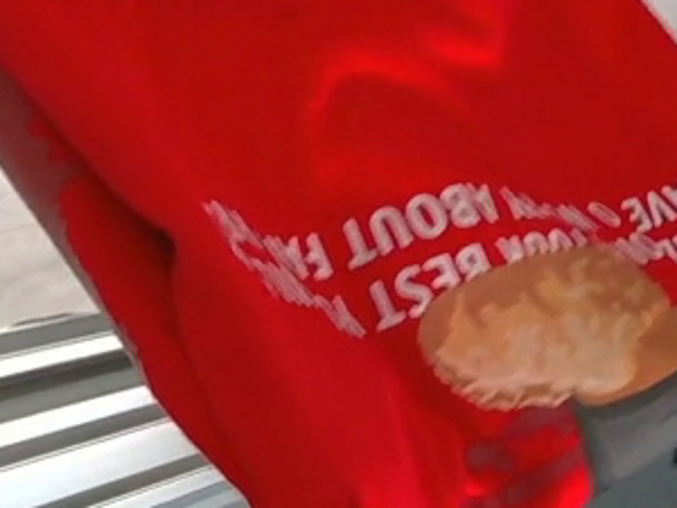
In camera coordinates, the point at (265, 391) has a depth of 9.2cm.
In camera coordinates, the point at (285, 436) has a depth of 8.9cm.
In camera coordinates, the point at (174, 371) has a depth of 9.6cm.
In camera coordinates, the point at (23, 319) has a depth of 25.1cm.
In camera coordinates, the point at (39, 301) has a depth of 25.2cm.
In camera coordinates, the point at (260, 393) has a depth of 9.2cm.
